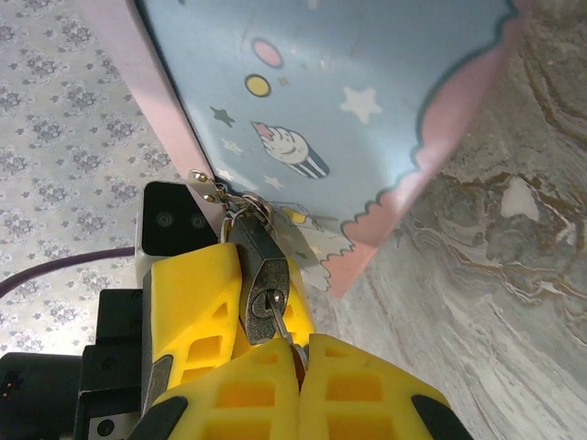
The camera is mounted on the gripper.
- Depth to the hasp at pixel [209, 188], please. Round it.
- 0.12 m
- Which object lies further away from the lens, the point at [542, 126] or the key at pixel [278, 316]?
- The point at [542, 126]
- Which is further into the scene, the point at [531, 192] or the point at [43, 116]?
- The point at [43, 116]
